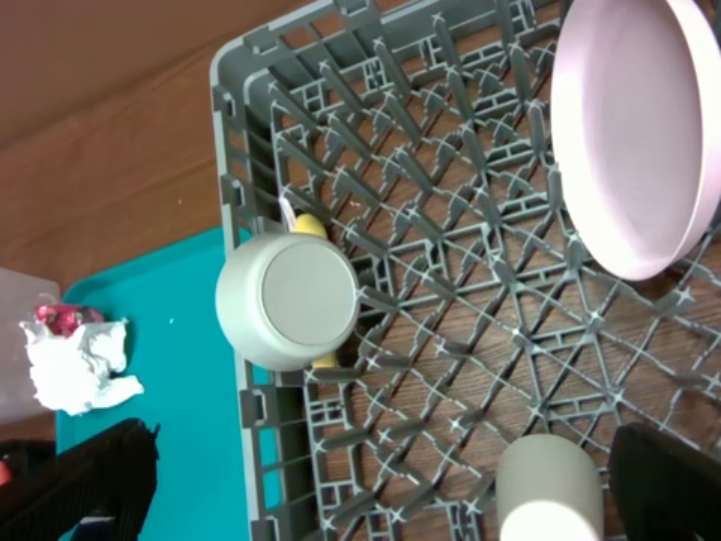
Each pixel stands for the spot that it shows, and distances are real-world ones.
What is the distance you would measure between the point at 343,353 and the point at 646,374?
0.813 feet

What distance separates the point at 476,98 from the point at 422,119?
2.13 inches

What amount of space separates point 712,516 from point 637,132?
296 mm

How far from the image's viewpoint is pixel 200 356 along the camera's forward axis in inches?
20.71

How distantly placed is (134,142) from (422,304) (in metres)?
0.452

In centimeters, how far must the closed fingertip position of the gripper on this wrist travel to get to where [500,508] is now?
25.1

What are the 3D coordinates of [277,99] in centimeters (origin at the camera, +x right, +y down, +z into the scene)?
(-8.2, -16.9, 48.8)

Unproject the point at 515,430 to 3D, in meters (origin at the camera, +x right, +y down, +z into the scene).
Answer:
(0.125, 0.128, 0.386)

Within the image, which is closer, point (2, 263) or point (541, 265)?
point (541, 265)

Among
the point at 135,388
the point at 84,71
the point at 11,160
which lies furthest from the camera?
the point at 11,160

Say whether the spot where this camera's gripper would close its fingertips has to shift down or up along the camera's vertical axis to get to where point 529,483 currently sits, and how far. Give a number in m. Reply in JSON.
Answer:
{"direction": "down", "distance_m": 0.097}

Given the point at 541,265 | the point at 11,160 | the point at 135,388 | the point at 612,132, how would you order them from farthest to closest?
the point at 11,160
the point at 135,388
the point at 541,265
the point at 612,132

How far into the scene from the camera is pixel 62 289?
63.4cm

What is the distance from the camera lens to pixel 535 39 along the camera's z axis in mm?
438

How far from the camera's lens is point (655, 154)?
287 millimetres

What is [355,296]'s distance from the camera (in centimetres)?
39.6

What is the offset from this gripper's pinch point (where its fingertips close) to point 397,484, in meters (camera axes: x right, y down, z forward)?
(0.028, 0.146, 0.316)

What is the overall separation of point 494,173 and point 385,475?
278 millimetres

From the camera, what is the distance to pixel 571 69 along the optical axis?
0.345 m

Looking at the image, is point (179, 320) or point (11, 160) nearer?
point (179, 320)

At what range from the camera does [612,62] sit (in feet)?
1.029

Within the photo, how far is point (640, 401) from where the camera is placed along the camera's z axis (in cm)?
35.4

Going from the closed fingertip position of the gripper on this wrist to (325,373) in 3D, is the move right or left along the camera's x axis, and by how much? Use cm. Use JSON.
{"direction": "left", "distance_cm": 3.3}

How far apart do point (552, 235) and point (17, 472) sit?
65.3 cm

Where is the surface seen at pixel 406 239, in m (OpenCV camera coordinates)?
(0.043, -0.028, 0.451)

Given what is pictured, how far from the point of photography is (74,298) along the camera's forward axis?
613mm

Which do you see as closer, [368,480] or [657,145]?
[657,145]
